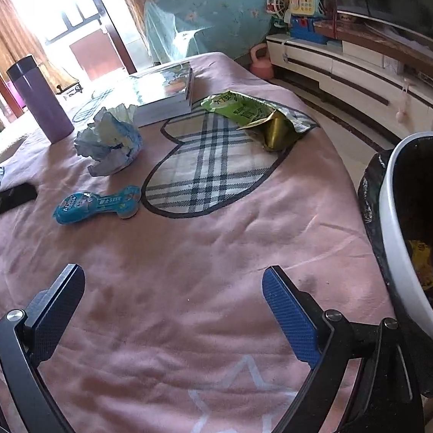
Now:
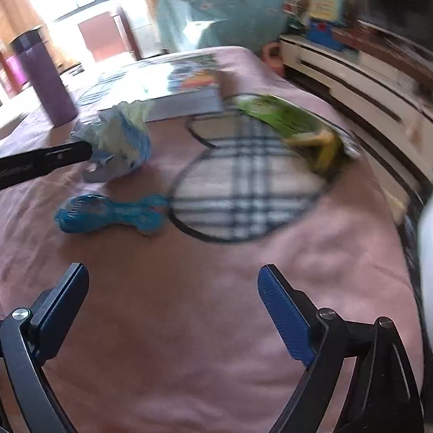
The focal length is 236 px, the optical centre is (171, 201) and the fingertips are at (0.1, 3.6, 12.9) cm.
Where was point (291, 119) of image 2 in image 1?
[249, 110]
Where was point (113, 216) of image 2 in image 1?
[99, 207]
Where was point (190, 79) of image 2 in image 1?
[167, 88]
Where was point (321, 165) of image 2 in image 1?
[273, 145]
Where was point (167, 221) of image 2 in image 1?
[141, 205]
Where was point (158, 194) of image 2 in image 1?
[135, 185]
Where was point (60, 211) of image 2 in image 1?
[57, 208]
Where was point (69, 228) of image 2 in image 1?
[64, 220]
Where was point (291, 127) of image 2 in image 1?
[247, 116]
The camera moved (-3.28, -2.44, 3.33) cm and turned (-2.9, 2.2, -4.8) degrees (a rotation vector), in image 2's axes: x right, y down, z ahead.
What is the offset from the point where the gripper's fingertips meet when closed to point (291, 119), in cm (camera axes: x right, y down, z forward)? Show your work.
Match in image 1: (249, 110)
Lens distortion: too large to triangulate
Depth by eye ≈ 18.3 cm
Right of the camera ≈ 10.8 cm
Down from the camera ≈ -7.3 cm
From the fingertips = (right, down, depth) − fingertips = (10.8, -7.3, 18.3) − (0.1, 3.6, 12.9) = (10.7, -10.9, 5.4) cm
If I closed now, would that point be between the fingertips? no
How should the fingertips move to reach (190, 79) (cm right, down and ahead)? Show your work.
Match in image 1: (167, 88)
Lens distortion: too large to triangulate
Depth by eye ≈ 28.8 cm
Right of the camera ≈ 2.5 cm
Down from the camera ≈ -16.5 cm
From the fingertips = (right, down, depth) − fingertips = (2.5, -16.5, 28.8) − (0.1, 3.6, 12.9) = (2.4, -20.1, 15.9) cm
If I closed now, would that point be between the fingertips? no
